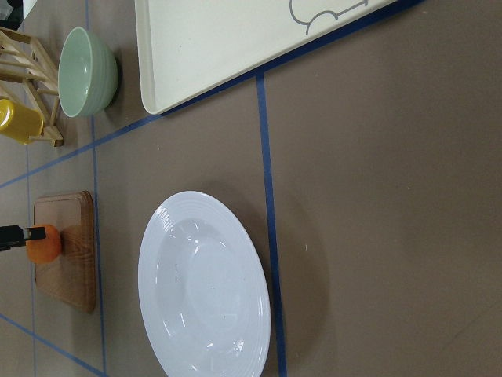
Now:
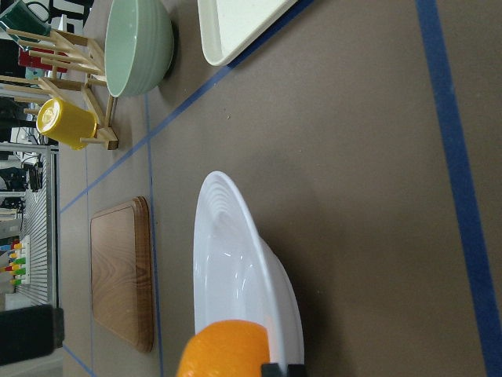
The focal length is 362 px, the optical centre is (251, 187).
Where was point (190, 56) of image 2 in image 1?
[131, 94]
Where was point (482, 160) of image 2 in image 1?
[279, 206]
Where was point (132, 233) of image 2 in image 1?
[78, 220]
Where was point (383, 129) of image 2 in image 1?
[242, 180]
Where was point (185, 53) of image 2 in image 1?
[127, 89]
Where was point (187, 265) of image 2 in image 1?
[125, 246]
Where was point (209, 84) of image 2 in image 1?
[145, 120]
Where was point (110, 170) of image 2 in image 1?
[55, 163]
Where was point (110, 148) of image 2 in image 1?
[55, 145]
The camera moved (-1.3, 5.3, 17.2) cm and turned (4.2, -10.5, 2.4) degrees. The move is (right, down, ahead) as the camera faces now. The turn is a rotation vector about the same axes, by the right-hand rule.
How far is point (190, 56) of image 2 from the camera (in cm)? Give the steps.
In image 1: (131, 94)
Lens distortion: small
Without the rotation = (131, 94) rotated by (-4.2, 10.5, -2.4) degrees = (199, 129)
Shift in y = 129 - 56 = 73 px
Pixels from centre = 129 - 187 = -58 px
Depth = (focal length × move down - pixels from centre × move ahead) / shift = (362 × 5.3 - (-58) × 17.2) / 73 = (1918.6 - (-997.6)) / 73 = 2916.2 / 73 = 39.9 cm
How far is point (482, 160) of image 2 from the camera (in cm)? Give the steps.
In image 1: (279, 206)
Lens distortion: small
Without the rotation = (279, 206) rotated by (-4.2, 10.5, -2.4) degrees = (349, 231)
Shift in x = 349 - 482 = -133 px
Pixels from centre = 349 - 251 = 98 px
Depth = (focal length × move right - pixels from centre × move ahead) / shift = (362 × (-1.3) - 98 × 17.2) / (-133) = (-470.6 - 1685.6) / (-133) = -2156.2 / (-133) = 16.2 cm
